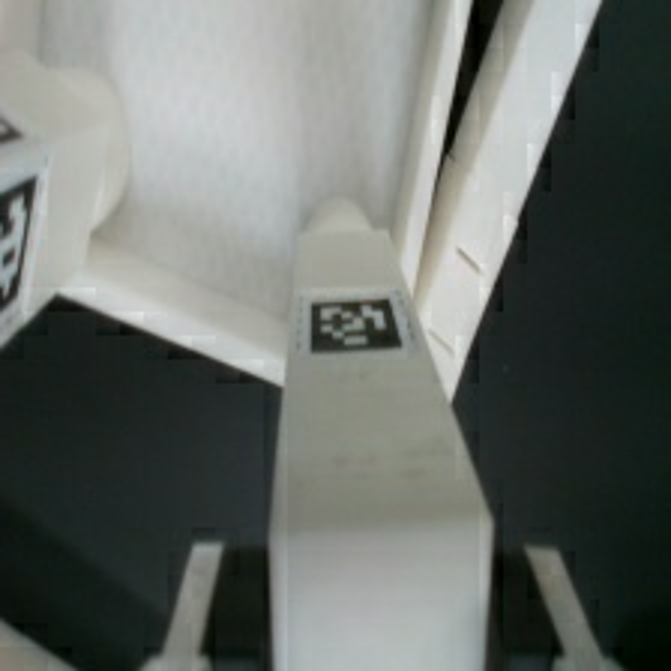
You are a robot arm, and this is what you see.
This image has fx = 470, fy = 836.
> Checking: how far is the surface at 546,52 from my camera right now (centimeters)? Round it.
16 cm
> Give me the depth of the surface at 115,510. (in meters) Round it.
0.22 m
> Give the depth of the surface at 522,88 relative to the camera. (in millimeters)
164 mm
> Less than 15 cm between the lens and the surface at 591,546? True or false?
false
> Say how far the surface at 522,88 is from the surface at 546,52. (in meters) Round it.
0.01 m
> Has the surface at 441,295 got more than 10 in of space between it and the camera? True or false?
false
